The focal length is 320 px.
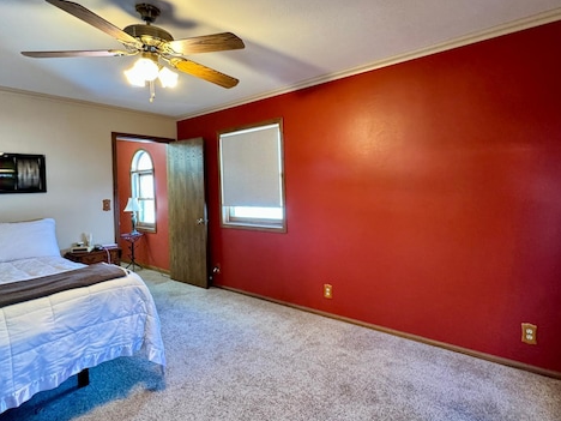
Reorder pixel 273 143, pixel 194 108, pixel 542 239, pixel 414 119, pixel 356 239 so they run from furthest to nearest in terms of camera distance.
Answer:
1. pixel 194 108
2. pixel 273 143
3. pixel 356 239
4. pixel 414 119
5. pixel 542 239

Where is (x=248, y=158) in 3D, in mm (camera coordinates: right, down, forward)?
(-376, -648, 3889)

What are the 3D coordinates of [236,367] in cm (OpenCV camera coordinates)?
(-31, 116, 247)

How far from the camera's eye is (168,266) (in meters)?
5.31

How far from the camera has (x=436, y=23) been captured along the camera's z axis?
2.03 meters

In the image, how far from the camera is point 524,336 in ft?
7.24

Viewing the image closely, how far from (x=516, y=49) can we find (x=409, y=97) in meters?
0.78

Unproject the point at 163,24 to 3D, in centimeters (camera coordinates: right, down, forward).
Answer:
(-77, -123, 206)

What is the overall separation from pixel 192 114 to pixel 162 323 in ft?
9.15

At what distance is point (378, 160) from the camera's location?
2803 millimetres

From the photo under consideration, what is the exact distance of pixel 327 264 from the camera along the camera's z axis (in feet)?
10.7

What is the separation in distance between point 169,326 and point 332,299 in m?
1.63

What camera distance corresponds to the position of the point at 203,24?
2.07 metres

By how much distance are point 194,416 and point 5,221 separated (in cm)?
296

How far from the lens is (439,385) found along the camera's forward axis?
2.13 metres

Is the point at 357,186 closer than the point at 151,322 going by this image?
No

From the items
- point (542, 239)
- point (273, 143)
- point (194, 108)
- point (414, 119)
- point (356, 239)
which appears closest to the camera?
point (542, 239)

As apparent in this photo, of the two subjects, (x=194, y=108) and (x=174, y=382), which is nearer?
(x=174, y=382)

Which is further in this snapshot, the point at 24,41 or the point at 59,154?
the point at 59,154

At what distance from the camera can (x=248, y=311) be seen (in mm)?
3564

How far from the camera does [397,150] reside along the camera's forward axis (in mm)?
2678

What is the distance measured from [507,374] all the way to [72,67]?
419 centimetres

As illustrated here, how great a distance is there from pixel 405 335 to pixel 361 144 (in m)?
1.74
